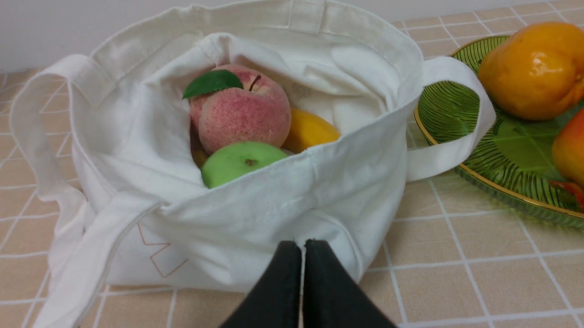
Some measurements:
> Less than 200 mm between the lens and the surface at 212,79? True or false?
false
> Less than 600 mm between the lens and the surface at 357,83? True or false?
true
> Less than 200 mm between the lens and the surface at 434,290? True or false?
false
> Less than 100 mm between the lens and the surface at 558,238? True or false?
false
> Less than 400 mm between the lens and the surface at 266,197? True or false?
true
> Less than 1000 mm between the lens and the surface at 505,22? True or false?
true
